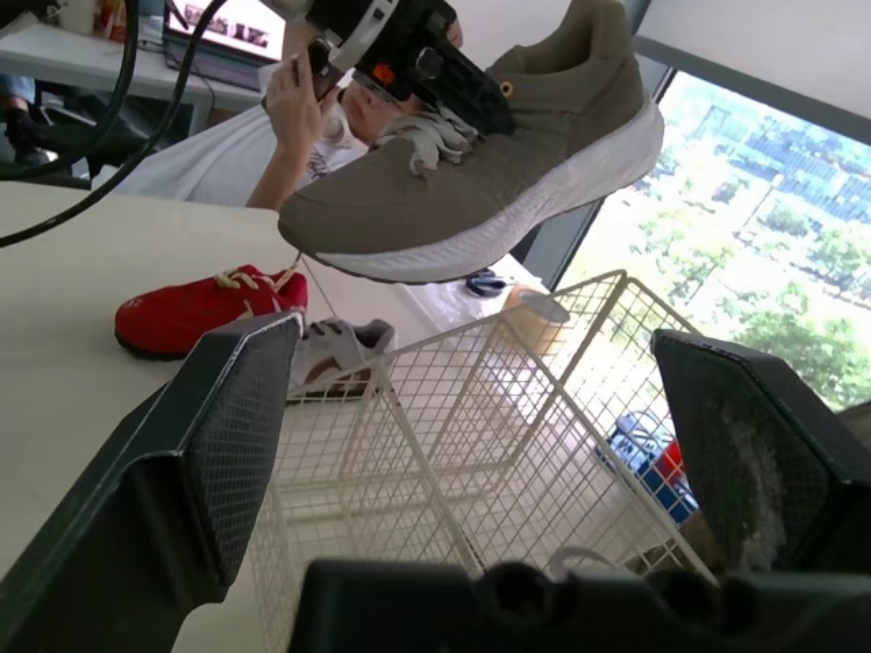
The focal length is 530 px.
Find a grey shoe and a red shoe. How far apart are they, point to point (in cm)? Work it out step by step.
Grey shoe: pixel (472, 210), depth ≈ 27.3 cm
Red shoe: pixel (161, 323), depth ≈ 42.1 cm
Gap across the image ≈ 24.7 cm
Depth gap = 42.1 - 27.3 = 14.8 cm
Total distance = sqrt(gap across the image^2 + depth gap^2) = sqrt(24.7^2 + 14.8^2) = 28.8 cm
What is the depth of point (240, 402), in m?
0.07
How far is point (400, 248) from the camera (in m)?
0.27
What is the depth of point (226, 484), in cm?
6.9
